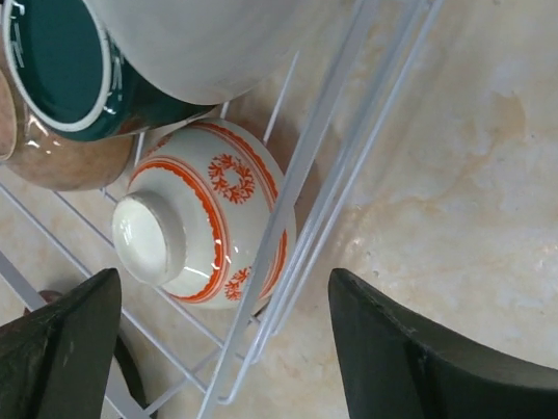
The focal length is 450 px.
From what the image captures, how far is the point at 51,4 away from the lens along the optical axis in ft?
0.593

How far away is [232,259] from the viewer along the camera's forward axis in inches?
8.71

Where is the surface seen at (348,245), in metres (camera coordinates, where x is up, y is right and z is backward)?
(-0.021, 0.039, -0.259)

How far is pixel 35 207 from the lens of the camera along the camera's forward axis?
450 mm

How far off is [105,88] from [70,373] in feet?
0.405

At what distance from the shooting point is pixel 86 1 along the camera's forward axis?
0.559 ft

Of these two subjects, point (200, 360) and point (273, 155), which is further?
point (200, 360)

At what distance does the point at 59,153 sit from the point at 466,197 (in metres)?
0.233

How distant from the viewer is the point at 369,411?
0.109m

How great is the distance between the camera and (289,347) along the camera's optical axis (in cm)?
30.0

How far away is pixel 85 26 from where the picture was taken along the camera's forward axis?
6.93 inches

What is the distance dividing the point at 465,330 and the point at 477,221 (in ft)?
0.185

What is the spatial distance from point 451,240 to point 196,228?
0.124m

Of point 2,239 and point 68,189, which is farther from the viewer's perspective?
point 2,239

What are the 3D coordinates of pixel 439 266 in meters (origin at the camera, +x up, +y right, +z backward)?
(-0.029, 0.080, -0.233)

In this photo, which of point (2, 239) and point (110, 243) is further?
point (2, 239)

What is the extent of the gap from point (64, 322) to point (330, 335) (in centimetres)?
20.8

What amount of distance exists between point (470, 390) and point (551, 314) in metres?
0.175

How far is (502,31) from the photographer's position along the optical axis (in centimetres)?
19.6

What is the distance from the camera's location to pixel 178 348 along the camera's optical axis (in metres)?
0.370

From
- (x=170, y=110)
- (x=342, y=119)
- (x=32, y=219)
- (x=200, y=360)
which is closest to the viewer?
(x=170, y=110)

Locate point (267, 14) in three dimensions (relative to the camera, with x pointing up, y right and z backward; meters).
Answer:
(0.046, -0.003, -0.106)

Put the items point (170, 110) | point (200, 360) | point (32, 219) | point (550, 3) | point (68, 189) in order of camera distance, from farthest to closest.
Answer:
point (32, 219) → point (200, 360) → point (68, 189) → point (170, 110) → point (550, 3)
